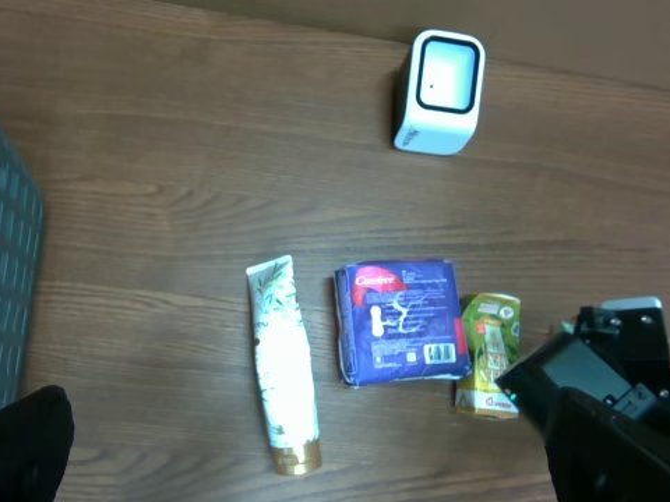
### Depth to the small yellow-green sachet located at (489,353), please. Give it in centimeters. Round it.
50 centimeters

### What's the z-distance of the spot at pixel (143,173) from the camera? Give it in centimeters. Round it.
50 centimeters

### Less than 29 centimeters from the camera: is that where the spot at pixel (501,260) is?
no

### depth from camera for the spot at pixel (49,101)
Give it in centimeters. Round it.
50 centimeters

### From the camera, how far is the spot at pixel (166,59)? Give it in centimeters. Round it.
55 centimeters

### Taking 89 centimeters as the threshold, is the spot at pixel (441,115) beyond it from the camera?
no

